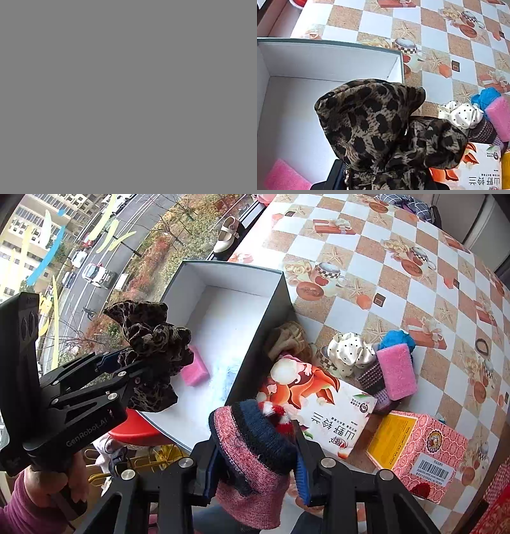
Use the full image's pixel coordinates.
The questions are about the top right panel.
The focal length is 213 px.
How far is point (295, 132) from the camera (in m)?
0.303
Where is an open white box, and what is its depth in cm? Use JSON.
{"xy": [329, 56], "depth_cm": 28.5}
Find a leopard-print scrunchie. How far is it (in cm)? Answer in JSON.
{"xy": [385, 139], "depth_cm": 8.7}
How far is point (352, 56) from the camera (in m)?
0.286
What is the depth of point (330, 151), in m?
0.305
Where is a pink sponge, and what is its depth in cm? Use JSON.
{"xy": [287, 185], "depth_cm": 25.4}
